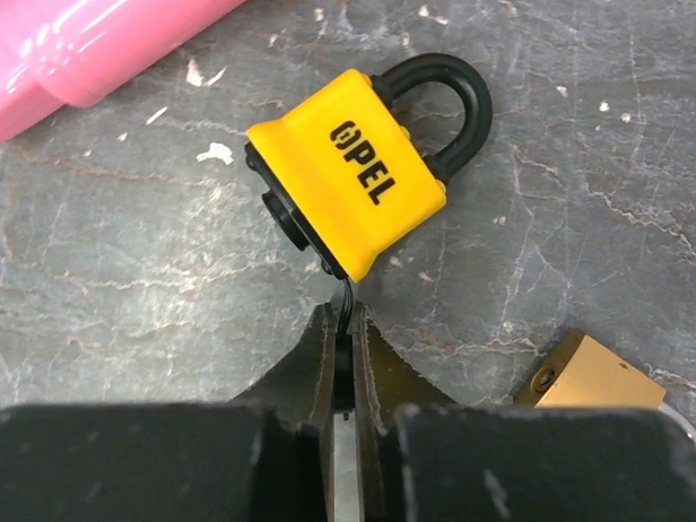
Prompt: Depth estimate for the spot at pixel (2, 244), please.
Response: 16.0 cm

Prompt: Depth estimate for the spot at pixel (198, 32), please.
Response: 13.7 cm

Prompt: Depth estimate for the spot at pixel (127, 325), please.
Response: 16.1 cm

